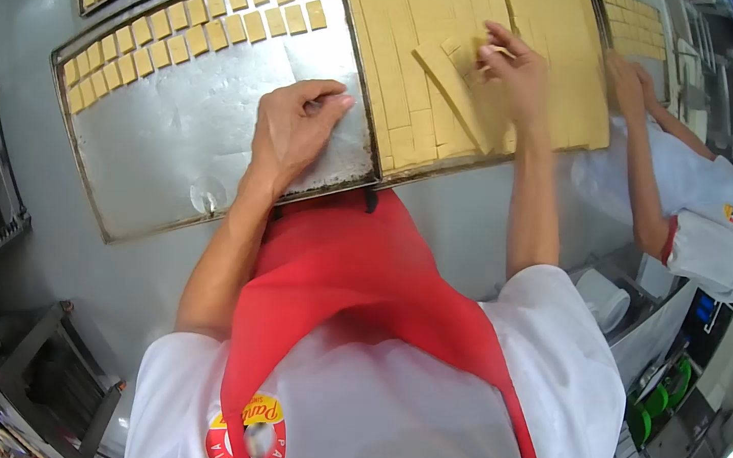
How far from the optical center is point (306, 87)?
0.953 feet

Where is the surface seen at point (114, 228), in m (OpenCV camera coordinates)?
(-0.377, -0.003, 0.362)

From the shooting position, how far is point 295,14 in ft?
1.048

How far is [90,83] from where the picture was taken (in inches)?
10.77

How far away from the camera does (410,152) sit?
47.9 centimetres

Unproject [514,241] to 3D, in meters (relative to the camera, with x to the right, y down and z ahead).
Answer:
(0.226, 0.018, 0.436)

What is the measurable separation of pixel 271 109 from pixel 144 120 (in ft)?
0.687

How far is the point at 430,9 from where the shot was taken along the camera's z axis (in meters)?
0.401

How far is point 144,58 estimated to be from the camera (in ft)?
0.956

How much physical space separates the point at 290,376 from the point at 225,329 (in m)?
0.149

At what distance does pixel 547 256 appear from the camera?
39.3 cm

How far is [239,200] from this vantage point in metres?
0.301

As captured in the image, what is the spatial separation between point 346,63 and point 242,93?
140 mm

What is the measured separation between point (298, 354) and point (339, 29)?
1.216 feet

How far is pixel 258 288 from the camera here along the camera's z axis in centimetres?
29.4

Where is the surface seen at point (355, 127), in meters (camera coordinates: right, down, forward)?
(-0.012, -0.134, 0.398)

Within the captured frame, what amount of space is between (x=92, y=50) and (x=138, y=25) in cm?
8.4

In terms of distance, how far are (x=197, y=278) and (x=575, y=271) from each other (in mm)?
2311
